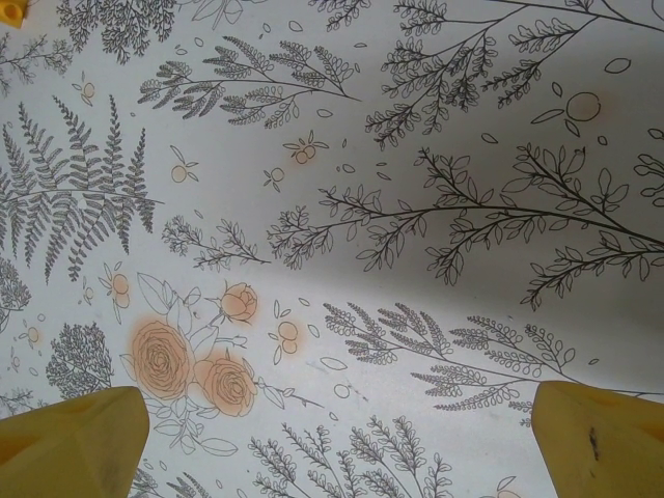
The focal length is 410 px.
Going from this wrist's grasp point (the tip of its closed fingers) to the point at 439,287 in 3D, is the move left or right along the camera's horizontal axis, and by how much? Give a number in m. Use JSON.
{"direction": "right", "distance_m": 0.036}

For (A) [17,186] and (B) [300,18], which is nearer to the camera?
(B) [300,18]

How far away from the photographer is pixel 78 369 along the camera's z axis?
0.222 m

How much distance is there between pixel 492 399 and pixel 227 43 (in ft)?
0.571

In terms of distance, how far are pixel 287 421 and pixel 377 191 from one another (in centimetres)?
10.3

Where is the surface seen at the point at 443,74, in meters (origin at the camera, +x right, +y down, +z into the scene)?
(0.037, -0.060, 0.138)

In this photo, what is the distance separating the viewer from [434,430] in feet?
0.481

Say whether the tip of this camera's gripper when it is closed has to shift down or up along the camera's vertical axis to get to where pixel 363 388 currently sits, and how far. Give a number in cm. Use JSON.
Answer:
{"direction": "down", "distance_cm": 1.8}

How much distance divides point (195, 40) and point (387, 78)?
0.300 ft

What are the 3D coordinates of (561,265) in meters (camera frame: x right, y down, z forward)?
(0.072, 0.005, 0.127)

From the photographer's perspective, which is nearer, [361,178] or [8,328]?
[361,178]

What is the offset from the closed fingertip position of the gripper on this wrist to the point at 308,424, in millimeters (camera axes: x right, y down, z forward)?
(-12, 37, 74)

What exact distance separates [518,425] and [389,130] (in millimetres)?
111

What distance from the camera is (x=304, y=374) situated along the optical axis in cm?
16.6

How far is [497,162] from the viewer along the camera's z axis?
133 millimetres

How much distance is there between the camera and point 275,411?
0.567ft

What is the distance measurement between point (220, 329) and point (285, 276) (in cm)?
4.2

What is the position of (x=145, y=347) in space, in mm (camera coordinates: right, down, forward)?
(-94, 49, 200)

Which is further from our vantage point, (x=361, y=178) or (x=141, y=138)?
(x=141, y=138)

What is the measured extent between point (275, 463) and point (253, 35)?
0.181 m

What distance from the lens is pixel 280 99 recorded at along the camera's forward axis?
162mm

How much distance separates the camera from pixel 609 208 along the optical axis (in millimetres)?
121

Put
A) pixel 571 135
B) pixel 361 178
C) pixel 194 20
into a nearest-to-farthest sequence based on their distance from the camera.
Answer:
pixel 571 135
pixel 361 178
pixel 194 20

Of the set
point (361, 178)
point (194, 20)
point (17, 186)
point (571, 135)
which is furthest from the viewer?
point (17, 186)

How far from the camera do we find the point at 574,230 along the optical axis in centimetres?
12.5

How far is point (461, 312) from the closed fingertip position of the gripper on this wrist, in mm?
65

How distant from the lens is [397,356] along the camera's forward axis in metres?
0.150
